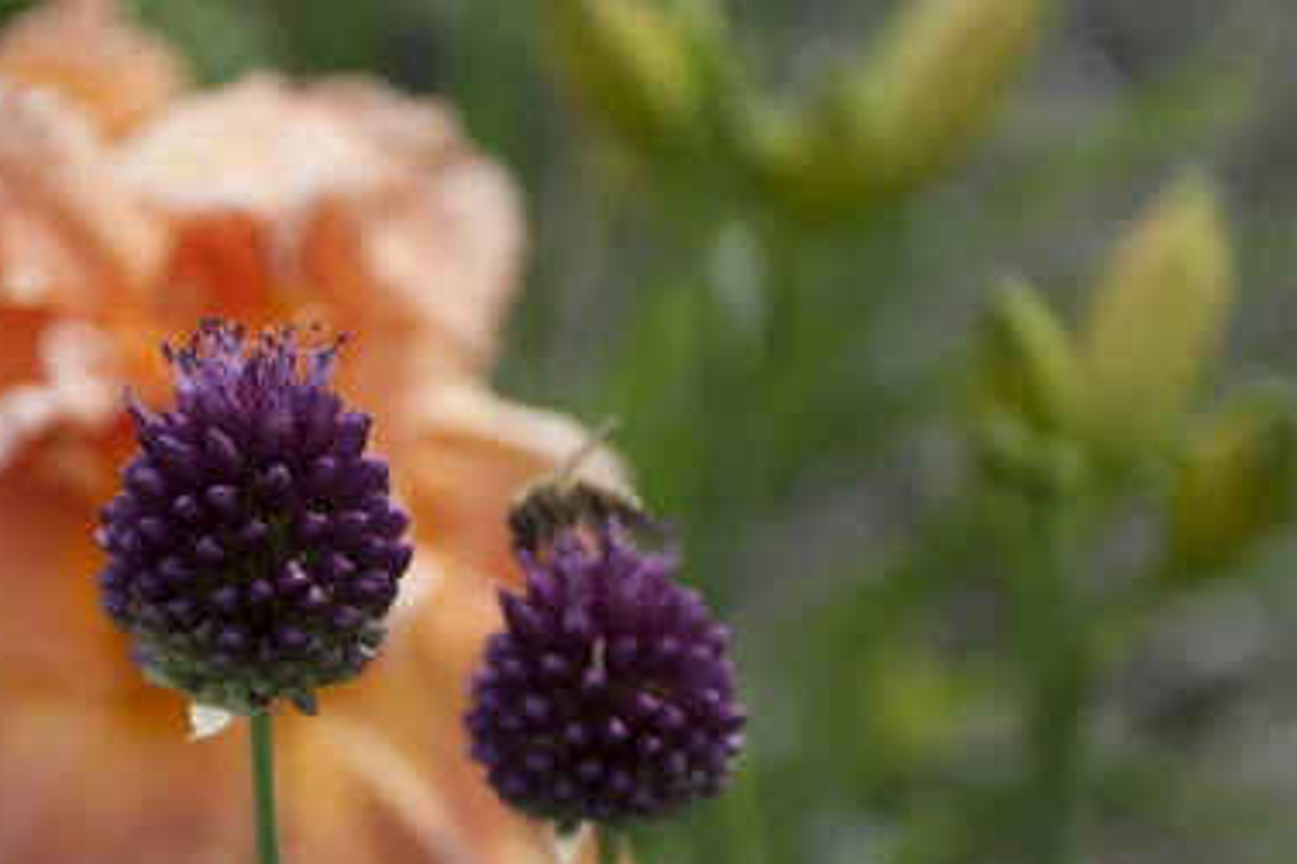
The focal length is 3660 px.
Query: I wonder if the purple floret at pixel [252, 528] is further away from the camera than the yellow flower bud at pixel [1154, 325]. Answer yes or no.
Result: No
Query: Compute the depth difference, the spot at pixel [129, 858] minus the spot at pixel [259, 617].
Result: 108 millimetres
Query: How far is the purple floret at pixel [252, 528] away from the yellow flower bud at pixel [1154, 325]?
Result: 160 millimetres
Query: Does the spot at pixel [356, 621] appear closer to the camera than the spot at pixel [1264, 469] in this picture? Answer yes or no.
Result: Yes
